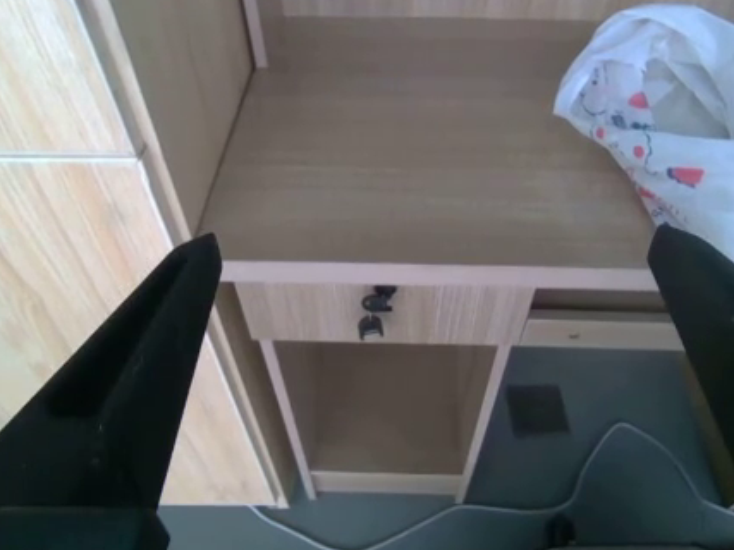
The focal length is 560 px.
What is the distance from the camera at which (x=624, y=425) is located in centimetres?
112.4

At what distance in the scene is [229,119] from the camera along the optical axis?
621 mm

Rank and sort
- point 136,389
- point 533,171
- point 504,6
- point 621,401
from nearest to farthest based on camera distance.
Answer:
1. point 136,389
2. point 533,171
3. point 504,6
4. point 621,401

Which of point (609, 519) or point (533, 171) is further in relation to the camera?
point (609, 519)

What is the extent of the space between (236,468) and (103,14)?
0.68m

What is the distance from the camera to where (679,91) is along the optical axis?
65.5cm

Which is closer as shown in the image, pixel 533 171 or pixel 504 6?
pixel 533 171

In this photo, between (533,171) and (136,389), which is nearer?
(136,389)

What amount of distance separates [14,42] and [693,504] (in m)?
1.23

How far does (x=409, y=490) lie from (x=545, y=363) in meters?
0.41

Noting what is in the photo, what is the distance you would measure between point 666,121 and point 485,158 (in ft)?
0.75

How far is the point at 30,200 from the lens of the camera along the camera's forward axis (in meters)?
0.46

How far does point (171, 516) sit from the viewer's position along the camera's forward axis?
105.0cm

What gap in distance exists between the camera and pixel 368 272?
0.50 meters

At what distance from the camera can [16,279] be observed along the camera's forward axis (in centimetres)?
53.0

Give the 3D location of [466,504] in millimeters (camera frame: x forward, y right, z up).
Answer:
(1045, 188, -433)

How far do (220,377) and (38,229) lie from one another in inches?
10.19

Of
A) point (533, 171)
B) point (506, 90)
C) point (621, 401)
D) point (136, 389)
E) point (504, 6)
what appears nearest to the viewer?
point (136, 389)

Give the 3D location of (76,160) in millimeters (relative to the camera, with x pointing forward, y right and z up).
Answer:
(424, -219, 86)

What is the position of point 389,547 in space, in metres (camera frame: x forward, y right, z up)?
(1.010, 0.041, -0.495)

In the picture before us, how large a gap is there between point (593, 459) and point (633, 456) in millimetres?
81

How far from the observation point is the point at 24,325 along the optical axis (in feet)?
1.93

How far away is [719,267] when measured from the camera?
0.345ft
